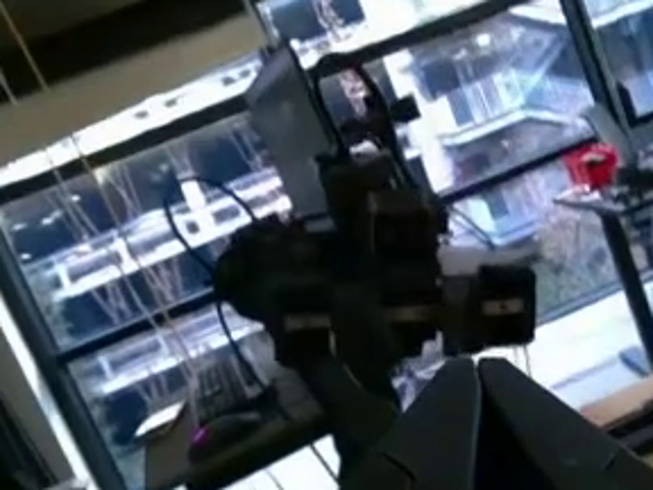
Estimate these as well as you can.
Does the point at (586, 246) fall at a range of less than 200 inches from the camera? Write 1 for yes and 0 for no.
1
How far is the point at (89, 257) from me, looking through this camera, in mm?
3804 millimetres, roughly.
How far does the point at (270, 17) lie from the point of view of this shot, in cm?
Approximately 367.7 centimetres.
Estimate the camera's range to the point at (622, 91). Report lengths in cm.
Roughly 367.5 centimetres from the viewpoint.
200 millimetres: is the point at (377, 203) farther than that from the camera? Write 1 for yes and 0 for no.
1
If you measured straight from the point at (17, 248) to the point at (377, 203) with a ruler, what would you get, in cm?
My estimate is 358.2 centimetres.
